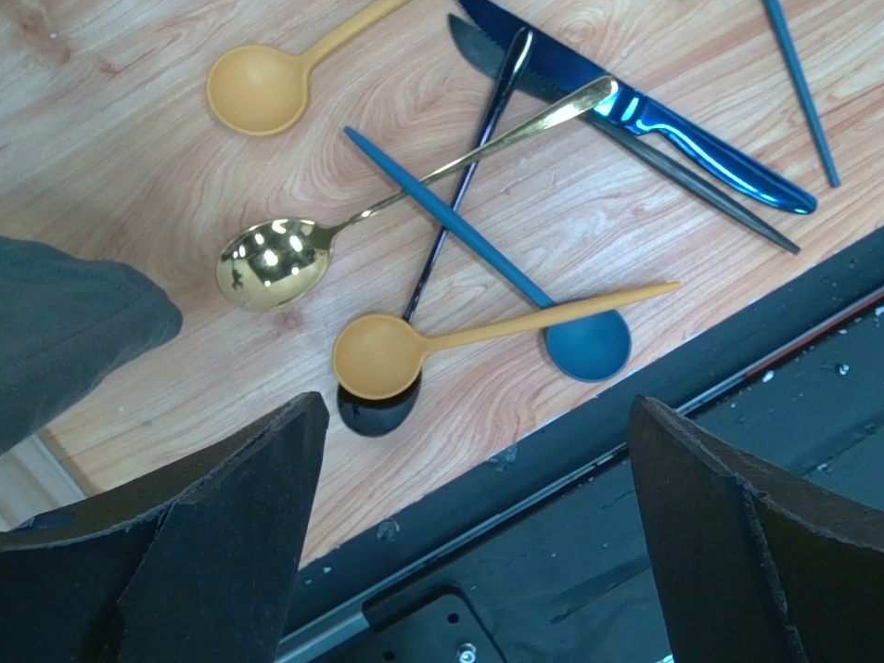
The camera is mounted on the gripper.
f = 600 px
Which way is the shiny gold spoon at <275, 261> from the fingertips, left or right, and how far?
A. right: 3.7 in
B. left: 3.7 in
B
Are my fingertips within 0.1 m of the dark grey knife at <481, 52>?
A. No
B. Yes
A
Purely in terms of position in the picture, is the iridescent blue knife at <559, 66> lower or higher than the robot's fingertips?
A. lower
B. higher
B
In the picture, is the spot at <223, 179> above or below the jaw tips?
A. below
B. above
B
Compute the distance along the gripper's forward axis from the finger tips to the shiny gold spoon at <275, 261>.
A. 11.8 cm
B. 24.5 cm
A
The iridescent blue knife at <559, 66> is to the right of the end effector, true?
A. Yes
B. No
A
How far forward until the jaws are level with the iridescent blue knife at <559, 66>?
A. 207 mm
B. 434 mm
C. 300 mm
A
